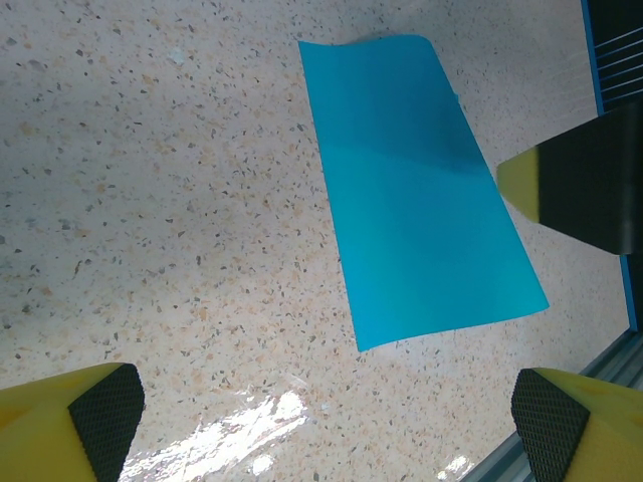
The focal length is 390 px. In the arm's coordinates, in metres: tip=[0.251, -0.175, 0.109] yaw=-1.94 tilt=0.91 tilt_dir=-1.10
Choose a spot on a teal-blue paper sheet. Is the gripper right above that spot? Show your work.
Teal-blue paper sheet: pixel (436, 261)
Spot straight below the gripper: (177, 346)
Offset right in the picture: about 0.177 m
Offset up in the picture: about 0.049 m
Picture right, in the arm's axes = (cos(yaw), sin(yaw)) = (cos(-1.94), sin(-1.94)) = (-0.361, -0.933)
Picture up, in the arm's axes = (-sin(yaw), cos(yaw)) = (0.933, -0.361)
Move = offset right * picture right + offset up * picture up = 0.177 * (-0.361, -0.933) + 0.049 * (0.933, -0.361) = (-0.018, -0.183) m
Target = tip + move = (0.251, -0.175) + (-0.018, -0.183) = (0.233, -0.358) m
Distance to move = sqrt((-0.018)^2 + (-0.183)^2) = 0.184 m
Lined up (within 0.02 m)? 0.184 >= 0.02, so no
